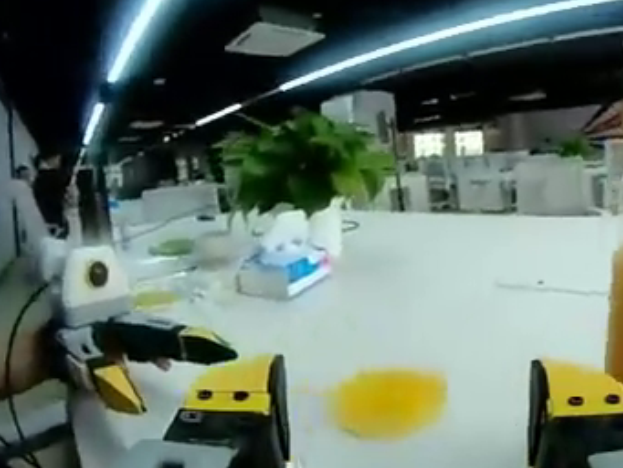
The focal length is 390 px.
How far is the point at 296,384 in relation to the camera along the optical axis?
1.158 feet

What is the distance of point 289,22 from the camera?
374.2 centimetres

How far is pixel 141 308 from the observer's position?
592mm

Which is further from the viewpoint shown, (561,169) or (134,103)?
(134,103)

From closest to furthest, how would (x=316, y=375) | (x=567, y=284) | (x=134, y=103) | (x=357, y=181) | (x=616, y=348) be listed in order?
(x=616, y=348) < (x=316, y=375) < (x=567, y=284) < (x=357, y=181) < (x=134, y=103)

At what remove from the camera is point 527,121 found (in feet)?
14.280

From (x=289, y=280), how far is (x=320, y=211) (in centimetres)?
21.6

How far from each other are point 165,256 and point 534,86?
16.633 feet

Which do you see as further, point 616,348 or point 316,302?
point 316,302

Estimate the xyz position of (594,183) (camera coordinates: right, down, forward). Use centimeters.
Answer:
(202.4, -31.3, 223.9)

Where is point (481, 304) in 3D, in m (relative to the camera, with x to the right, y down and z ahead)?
(0.216, 0.098, 0.467)

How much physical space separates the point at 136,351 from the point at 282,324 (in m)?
0.220

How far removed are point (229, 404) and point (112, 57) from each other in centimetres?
542.0

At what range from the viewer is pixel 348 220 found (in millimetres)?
1358

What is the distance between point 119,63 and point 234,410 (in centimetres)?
554.6

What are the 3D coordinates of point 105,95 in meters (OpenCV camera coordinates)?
(-3.416, -1.936, 5.256)

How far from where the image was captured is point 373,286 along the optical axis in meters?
0.618

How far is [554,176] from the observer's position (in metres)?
2.376

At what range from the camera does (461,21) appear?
362.0cm

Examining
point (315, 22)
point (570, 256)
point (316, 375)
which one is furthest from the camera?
point (315, 22)

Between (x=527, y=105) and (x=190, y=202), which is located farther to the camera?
(x=527, y=105)

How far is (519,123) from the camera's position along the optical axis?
14.467 ft

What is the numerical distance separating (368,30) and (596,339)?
4.507m
